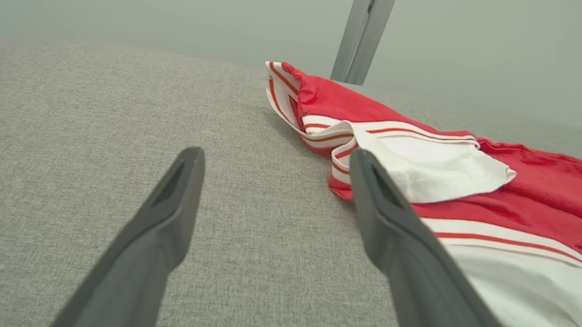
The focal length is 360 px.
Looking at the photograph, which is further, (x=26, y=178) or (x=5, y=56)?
(x=5, y=56)

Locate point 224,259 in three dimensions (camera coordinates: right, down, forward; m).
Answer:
(-0.038, 0.056, 0.211)

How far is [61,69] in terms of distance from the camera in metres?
0.338

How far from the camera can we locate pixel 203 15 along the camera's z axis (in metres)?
0.681

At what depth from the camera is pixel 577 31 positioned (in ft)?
2.413

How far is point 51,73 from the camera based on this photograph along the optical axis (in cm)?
32.7

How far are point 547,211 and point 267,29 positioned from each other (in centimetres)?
57.2

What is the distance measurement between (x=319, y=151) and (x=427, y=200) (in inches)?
3.73

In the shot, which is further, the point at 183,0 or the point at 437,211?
the point at 183,0

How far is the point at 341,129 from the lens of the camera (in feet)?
0.885

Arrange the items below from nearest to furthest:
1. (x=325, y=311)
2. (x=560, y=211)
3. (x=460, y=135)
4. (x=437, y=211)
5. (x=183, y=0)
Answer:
(x=325, y=311) < (x=437, y=211) < (x=560, y=211) < (x=460, y=135) < (x=183, y=0)

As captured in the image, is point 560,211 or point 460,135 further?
point 460,135

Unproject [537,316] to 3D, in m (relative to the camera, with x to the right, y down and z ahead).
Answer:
(0.141, 0.087, 0.215)

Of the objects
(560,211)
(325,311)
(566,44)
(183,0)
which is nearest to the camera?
(325,311)

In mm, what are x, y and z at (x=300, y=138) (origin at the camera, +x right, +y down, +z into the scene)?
(9, -23, 319)

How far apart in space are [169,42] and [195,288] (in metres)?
0.637

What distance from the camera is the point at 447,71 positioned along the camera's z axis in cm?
77.8

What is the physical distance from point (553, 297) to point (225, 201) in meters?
0.203

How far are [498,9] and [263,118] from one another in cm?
62.2

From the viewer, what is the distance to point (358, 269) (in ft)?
0.743

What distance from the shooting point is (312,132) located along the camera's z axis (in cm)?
28.6

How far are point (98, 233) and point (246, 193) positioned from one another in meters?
0.097

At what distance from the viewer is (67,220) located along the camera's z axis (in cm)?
20.5
